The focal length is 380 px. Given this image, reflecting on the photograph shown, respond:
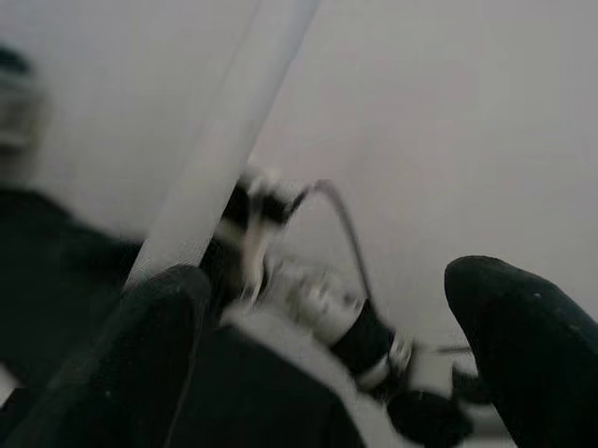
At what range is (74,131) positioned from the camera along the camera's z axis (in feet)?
2.862

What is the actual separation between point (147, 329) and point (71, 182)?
96.5 cm

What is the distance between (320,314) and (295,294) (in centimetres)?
2.8

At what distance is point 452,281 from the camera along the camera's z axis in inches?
4.02

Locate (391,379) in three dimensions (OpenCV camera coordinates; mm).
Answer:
(77, 139, 341)

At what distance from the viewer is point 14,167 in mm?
937

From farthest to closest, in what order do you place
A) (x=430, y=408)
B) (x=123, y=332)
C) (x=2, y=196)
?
(x=2, y=196) > (x=430, y=408) > (x=123, y=332)

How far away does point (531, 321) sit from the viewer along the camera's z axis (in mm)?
73

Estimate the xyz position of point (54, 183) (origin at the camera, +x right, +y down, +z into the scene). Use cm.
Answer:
(-58.8, -9.2, 89.8)

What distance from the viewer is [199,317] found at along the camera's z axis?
9.0 cm

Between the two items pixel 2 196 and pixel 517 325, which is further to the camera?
pixel 2 196

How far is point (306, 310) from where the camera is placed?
34.1 centimetres

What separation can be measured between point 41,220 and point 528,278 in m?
0.936

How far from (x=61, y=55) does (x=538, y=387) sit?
109.2 centimetres

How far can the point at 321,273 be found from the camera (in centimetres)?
35.2

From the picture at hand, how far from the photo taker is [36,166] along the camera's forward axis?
35.98 inches

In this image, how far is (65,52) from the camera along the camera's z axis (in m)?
0.876

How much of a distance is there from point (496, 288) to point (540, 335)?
14mm

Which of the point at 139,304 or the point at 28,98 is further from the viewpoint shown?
the point at 28,98

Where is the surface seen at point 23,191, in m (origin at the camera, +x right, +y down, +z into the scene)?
(-0.638, -0.070, 0.868)

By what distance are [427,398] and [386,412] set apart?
0.147ft

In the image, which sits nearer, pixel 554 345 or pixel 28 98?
pixel 554 345

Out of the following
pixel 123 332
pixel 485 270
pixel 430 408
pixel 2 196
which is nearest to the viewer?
pixel 123 332
